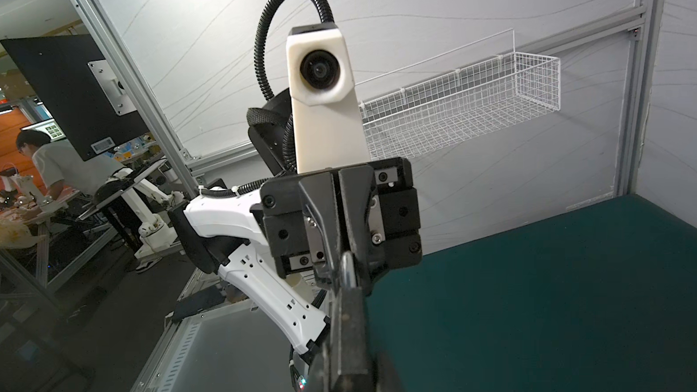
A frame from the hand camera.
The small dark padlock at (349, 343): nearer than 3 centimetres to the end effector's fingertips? yep
